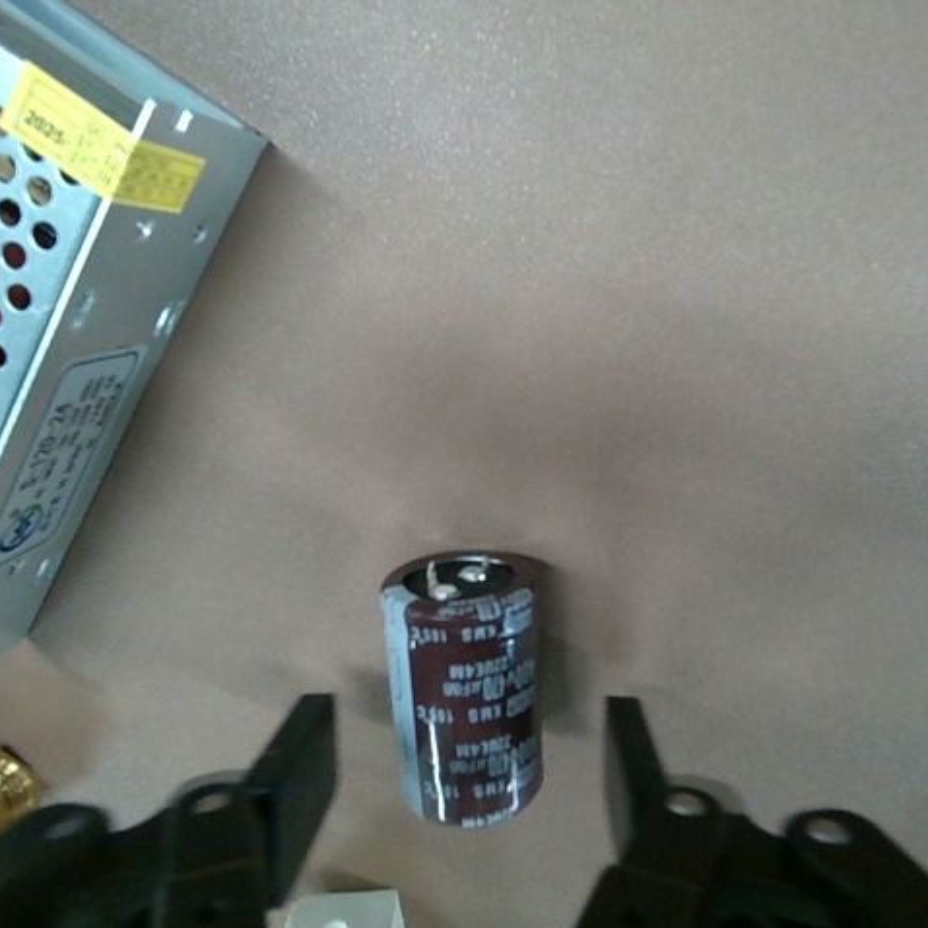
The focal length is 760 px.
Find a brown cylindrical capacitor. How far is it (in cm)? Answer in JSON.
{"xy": [464, 688], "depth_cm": 13.5}
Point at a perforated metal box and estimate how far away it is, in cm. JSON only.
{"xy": [4, 331], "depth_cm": 11.5}
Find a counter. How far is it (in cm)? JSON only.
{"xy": [820, 350], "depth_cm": 14.0}
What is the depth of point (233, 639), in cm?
17.0
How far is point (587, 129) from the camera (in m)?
0.134
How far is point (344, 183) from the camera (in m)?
0.141
